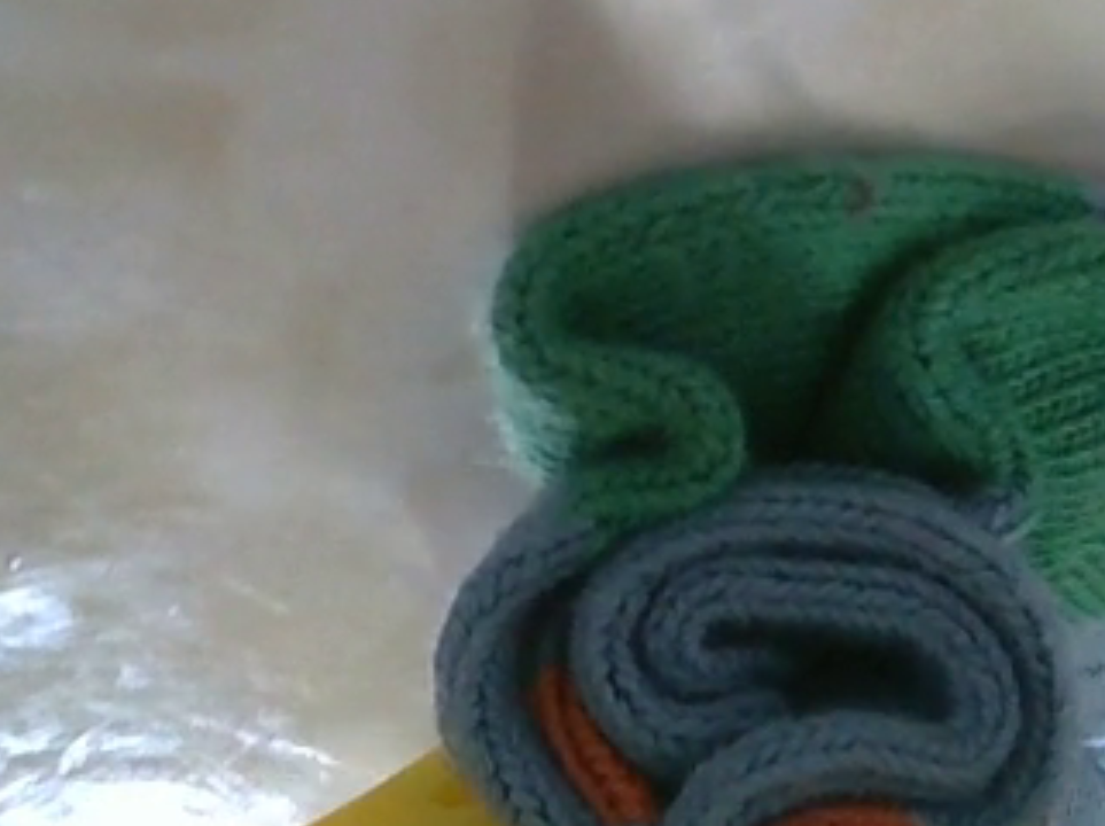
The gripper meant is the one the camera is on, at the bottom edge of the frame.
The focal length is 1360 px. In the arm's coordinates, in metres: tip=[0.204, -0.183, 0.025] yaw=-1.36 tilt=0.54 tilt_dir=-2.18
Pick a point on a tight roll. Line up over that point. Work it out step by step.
Tight roll: pixel (765, 652)
Where the gripper would land: (589, 622)
Offset right in the image ~ 0.005 m
Offset up in the image ~ 0.022 m (measured in the arm's xy plane; from this camera angle, the point appears below the landing spot)
Image right, in the arm's axes = (cos(yaw), sin(yaw)) = (cos(-1.36), sin(-1.36)) = (0.209, -0.978)
Image up, in the arm's axes = (-sin(yaw), cos(yaw)) = (0.978, 0.209)
Move = offset right * image right + offset up * image up = 0.005 * (0.209, -0.978) + 0.022 * (0.978, 0.209) = (0.023, 0.000) m
Target = tip + move = (0.204, -0.183) + (0.023, 0.000) = (0.227, -0.183) m
Length of the move = sqrt(0.023**2 + 0.000**2) = 0.023 m
Lined up before moving (within 0.02 m)? 0.023 >= 0.02, so no
